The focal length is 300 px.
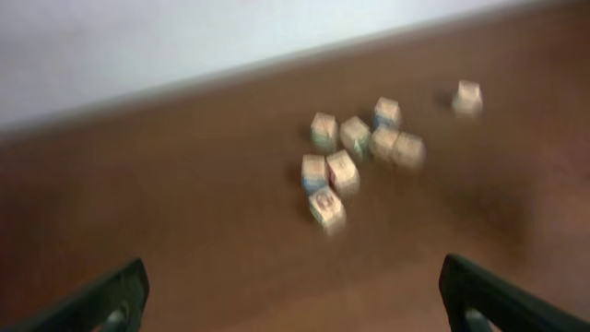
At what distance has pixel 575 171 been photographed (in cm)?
41.5

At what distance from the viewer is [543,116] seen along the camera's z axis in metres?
0.47

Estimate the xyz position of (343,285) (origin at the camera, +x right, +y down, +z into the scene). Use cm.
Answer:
(5.5, 13.7, 34.6)

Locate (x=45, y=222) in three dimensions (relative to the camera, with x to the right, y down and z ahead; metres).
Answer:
(-0.351, 0.078, 0.416)

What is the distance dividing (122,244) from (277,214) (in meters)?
0.21

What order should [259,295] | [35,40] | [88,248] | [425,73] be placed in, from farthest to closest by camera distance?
[425,73], [35,40], [88,248], [259,295]

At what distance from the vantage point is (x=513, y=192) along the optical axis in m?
0.40

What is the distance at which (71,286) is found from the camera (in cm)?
36.2

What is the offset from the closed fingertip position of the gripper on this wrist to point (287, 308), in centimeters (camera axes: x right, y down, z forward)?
(-0.9, 12.6, 24.0)

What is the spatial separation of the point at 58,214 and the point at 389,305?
1.510ft

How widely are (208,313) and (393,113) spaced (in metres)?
0.37

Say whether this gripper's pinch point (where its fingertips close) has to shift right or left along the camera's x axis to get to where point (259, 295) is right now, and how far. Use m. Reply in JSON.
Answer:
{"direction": "left", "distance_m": 0.041}

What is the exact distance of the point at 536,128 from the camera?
1.515 ft

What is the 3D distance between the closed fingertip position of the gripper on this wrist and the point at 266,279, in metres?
0.28

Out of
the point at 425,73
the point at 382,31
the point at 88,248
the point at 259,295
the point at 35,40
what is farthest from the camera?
the point at 382,31

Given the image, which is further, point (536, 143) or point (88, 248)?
point (536, 143)

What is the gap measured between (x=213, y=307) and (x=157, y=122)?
1.085 ft

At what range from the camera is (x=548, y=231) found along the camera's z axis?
0.37 meters

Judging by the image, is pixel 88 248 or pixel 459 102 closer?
pixel 88 248

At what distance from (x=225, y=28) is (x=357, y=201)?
1.182ft

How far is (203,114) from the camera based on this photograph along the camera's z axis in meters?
0.52

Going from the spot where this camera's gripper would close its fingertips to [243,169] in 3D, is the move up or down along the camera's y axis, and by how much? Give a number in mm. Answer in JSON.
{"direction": "up", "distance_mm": 30}

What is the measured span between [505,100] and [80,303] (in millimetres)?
607

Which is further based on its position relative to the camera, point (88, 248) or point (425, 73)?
point (425, 73)

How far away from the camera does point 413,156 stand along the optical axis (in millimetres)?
412

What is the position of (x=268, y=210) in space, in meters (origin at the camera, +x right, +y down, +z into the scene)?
(-0.037, 0.059, 0.407)

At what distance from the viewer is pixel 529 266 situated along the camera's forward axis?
345 millimetres
